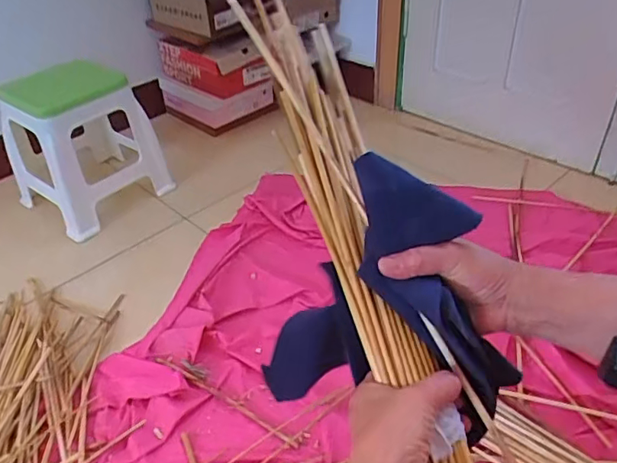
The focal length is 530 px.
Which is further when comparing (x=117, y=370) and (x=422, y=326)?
(x=117, y=370)

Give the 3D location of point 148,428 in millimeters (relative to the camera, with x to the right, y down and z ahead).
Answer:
(-261, 320, 861)

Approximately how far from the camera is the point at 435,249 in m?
0.40

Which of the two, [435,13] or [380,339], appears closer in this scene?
[380,339]

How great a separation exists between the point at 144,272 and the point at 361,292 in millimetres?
901

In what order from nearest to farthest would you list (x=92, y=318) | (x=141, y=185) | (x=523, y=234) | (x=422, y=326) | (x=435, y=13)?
(x=422, y=326) < (x=92, y=318) < (x=523, y=234) < (x=141, y=185) < (x=435, y=13)

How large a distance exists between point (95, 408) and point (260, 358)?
29.5 centimetres

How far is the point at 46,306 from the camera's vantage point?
1.10 m

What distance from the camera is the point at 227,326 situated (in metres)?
1.01

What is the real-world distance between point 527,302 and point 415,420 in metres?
0.13

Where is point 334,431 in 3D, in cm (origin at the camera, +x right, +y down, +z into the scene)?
(4.1, 31.5, 84.5)

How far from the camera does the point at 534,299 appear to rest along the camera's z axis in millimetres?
409

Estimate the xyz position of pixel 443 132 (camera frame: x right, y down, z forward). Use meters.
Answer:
(0.342, -0.252, 1.376)

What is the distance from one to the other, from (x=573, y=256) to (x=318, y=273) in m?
0.53

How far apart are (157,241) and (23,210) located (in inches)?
16.23

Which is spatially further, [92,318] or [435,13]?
[435,13]

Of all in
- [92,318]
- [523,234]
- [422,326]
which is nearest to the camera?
[422,326]

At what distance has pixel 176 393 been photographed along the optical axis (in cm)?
90.5

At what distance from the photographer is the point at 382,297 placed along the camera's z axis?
0.41 m

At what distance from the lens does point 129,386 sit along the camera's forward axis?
0.92 meters

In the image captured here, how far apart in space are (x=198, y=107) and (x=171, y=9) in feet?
0.93

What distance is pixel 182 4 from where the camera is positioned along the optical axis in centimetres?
143.7

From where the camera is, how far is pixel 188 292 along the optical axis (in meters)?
1.12
